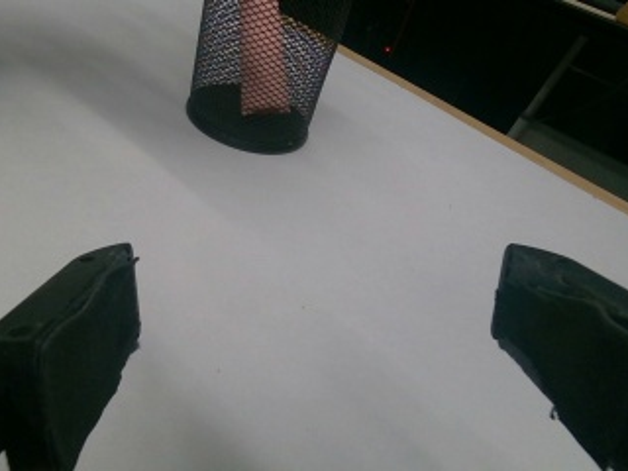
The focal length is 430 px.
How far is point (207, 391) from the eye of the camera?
13.9 centimetres

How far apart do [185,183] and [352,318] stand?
108mm

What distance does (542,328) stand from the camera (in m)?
0.08

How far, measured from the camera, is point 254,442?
5.20 inches

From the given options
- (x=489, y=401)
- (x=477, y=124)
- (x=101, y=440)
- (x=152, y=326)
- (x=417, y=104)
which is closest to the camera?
(x=101, y=440)

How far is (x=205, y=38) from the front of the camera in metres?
0.23

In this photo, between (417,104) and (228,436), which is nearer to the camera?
(228,436)

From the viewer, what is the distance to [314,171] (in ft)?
0.88

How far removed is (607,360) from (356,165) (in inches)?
9.17

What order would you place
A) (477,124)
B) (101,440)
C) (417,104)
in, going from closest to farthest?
(101,440), (417,104), (477,124)

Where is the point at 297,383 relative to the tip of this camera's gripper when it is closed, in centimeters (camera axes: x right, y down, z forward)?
(-0.5, 4.7, 4.0)

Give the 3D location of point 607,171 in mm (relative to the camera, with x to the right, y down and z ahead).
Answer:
(987, -216, 1520)

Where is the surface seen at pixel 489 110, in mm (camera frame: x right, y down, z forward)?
(664, -474, 1677)

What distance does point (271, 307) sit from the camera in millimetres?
175

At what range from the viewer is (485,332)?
0.21 metres

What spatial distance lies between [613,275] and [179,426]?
28.6cm

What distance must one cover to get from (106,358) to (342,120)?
0.29 m

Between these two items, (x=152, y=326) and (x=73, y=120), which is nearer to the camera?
(x=152, y=326)

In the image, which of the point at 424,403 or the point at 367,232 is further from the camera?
the point at 367,232

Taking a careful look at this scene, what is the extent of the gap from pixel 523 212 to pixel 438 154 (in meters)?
0.08

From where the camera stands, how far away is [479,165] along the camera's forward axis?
36.1cm

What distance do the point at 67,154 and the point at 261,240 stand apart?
0.348 feet

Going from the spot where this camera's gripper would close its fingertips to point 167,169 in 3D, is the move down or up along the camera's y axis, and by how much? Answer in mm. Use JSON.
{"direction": "up", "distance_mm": 41}

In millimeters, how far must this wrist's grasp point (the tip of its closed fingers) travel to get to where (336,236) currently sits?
115

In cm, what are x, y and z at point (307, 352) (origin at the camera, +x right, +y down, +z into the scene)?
(-0.3, 4.5, 16.5)

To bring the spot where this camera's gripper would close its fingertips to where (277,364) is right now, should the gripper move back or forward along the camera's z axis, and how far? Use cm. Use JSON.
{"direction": "forward", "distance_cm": 4.3}

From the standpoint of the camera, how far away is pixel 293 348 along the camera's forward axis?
0.16 metres
